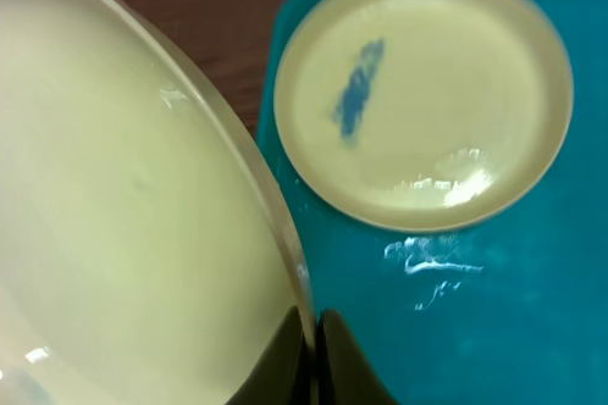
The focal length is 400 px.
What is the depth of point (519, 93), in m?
0.255
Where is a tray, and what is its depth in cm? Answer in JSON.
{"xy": [531, 309], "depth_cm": 23.2}
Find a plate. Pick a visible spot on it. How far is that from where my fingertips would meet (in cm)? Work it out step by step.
Where the fingertips would meet: at (312, 329), depth ~ 9.5 cm
Plate: at (426, 86), depth ~ 27.2 cm
Forward = object depth - fingertip depth = 27.2 - 9.5 = 17.7 cm
Right of the fingertips ~ 7.9 cm
Down from the fingertips ~ -10.2 cm
Distance = sqrt(forward**2 + right**2 + down**2) = sqrt(17.7**2 + 7.9**2 + (-10.2)**2) = 21.9 cm
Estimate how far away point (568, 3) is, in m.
0.271
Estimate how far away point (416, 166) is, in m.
0.260
